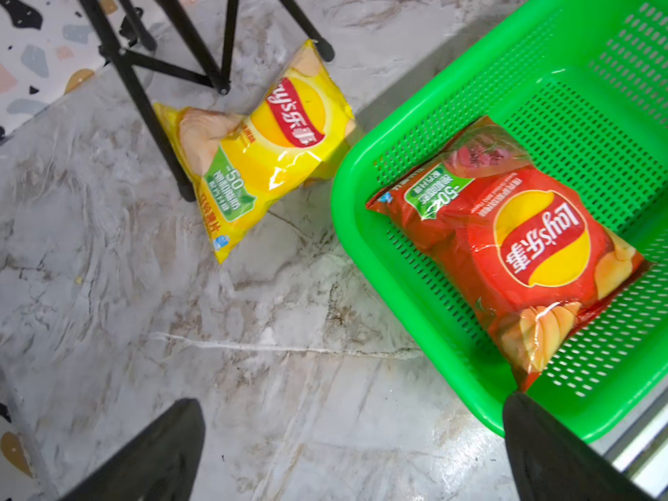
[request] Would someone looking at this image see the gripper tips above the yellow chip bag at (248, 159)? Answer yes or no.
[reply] no
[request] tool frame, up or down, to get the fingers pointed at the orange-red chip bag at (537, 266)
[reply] down
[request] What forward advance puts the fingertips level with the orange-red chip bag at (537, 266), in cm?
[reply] 14.7 cm
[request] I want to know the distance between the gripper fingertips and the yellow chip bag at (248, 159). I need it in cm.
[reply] 24.1 cm
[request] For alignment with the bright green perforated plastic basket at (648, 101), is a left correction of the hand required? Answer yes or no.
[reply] no
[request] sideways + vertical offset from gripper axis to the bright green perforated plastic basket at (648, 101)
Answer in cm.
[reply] 31.2 cm right / 5.8 cm up
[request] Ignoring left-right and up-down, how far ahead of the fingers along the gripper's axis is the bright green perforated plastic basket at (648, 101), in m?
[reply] 0.288 m
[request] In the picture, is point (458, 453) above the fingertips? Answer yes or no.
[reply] no
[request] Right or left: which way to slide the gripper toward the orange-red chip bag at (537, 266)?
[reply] right
